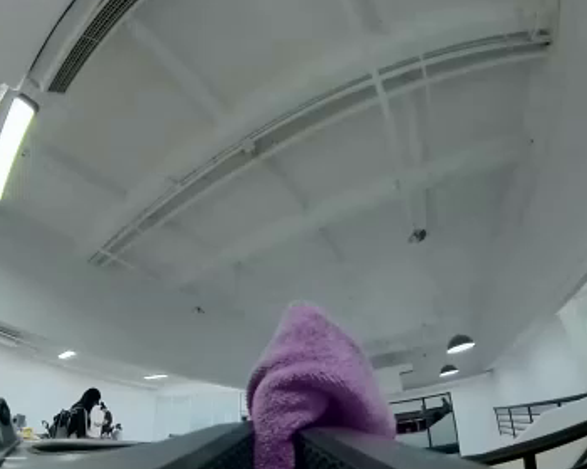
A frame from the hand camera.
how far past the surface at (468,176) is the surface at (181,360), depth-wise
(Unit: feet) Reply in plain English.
Depth difference is 2.8 feet.

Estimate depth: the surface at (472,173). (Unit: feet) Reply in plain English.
8.1 feet or so.

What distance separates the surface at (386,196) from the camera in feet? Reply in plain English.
It's 8.9 feet away.

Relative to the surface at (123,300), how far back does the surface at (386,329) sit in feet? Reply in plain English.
My estimate is 8.3 feet.

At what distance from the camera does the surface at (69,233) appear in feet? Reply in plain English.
About 8.2 feet.

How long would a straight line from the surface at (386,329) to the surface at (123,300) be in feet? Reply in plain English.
Roughly 18.3 feet in a straight line.

